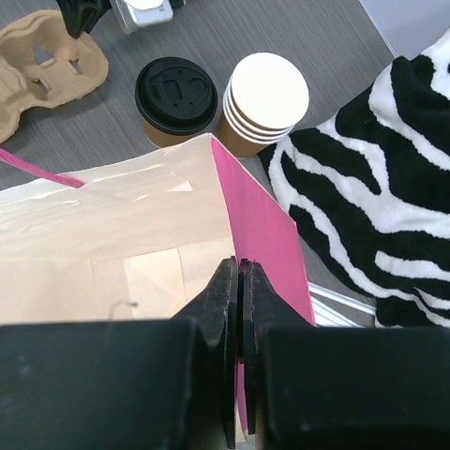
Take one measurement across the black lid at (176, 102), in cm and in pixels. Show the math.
Actual size ≈ 8.4 cm
Edges: (176, 57), (176, 134)
Size in the image = 134 − 57 = 77 px
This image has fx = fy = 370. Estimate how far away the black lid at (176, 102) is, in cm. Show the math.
Distance from the camera = focal length × actual size / size in the image = 370 × 8.4 / 77 = 40.4 cm
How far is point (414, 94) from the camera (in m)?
0.408
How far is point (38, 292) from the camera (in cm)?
31.1
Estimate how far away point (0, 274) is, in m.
0.276
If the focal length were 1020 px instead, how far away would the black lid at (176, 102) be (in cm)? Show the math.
Distance from the camera = focal length × actual size / size in the image = 1020 × 8.4 / 77 = 111.3 cm
